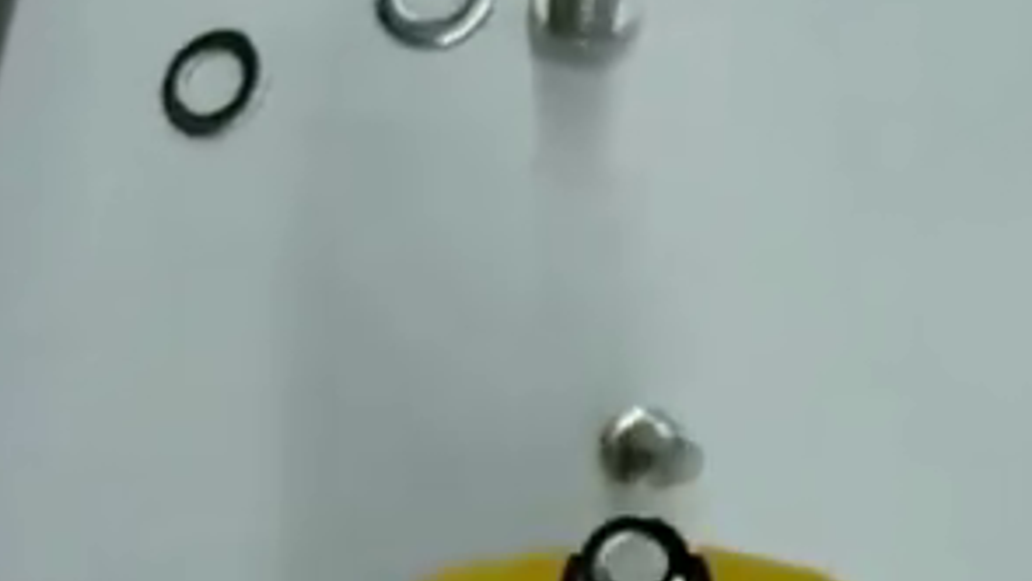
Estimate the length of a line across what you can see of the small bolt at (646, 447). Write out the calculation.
Physical span ≈ 2.6 cm
Edges: (599, 440), (699, 455)
Apparent span = √((699 - 599)² + (455 - 440)²) = 101 px
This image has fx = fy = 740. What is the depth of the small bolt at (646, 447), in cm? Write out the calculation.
Depth = focal length · physical span / apparent span = 740 · 2.6 / 101 = 19.0 cm
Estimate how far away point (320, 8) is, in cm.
20.6
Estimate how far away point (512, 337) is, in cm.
18.8
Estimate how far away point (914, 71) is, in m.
0.22
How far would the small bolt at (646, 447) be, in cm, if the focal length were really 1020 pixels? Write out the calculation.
Depth = focal length · physical span / apparent span = 1020 · 2.6 / 101 = 26.3 cm
